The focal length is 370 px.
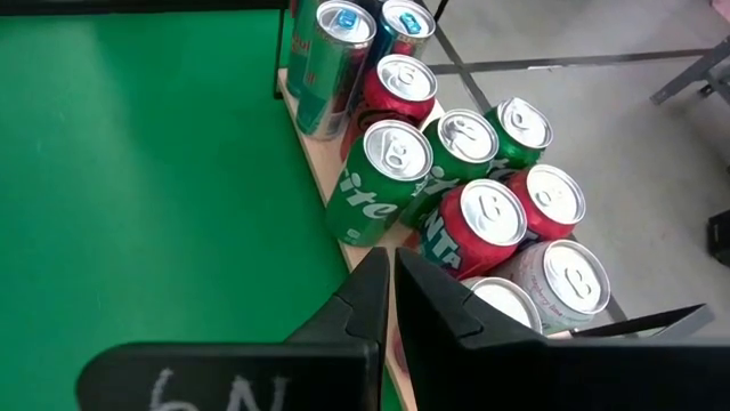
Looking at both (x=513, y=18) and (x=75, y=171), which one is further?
(x=513, y=18)

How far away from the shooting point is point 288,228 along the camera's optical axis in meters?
0.40

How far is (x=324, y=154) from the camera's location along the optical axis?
0.40 metres

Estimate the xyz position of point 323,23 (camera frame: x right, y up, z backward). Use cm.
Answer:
(-3.2, 14.7, -30.2)

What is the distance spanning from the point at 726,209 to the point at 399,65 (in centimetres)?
259.7

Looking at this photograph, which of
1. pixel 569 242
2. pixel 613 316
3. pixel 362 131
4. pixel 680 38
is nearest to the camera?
pixel 569 242

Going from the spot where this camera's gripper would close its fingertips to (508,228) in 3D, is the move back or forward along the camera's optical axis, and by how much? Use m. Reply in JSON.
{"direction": "forward", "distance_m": 0.159}

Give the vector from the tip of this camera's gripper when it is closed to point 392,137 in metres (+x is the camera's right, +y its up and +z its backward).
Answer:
(0.012, 0.068, -0.171)

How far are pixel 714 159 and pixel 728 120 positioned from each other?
20.34 inches

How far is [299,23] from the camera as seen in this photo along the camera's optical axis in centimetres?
34.8

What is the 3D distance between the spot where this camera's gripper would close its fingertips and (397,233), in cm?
27.4

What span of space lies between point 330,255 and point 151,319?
0.577ft

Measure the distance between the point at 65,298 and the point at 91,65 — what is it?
0.892ft

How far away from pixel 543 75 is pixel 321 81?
2172 mm

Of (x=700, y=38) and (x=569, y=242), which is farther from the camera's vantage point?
(x=700, y=38)

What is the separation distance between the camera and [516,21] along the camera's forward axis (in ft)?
7.63

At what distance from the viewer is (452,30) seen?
6.827 ft

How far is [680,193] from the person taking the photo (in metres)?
1.98

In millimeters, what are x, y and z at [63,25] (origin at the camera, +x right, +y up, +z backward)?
(-359, 212, -440)

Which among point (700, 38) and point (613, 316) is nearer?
point (613, 316)

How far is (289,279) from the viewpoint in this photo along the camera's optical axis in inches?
14.79

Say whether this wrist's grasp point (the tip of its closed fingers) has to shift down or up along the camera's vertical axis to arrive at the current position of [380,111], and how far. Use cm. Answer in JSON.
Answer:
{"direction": "up", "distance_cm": 9.6}

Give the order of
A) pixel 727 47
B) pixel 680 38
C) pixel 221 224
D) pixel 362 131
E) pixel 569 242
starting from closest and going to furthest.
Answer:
1. pixel 569 242
2. pixel 362 131
3. pixel 221 224
4. pixel 727 47
5. pixel 680 38

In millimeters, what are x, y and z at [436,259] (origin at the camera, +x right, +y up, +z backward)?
(59, -45, -296)

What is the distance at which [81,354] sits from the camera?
0.983 ft

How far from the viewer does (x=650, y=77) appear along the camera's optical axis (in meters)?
2.48

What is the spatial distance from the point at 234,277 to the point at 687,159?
8.942ft
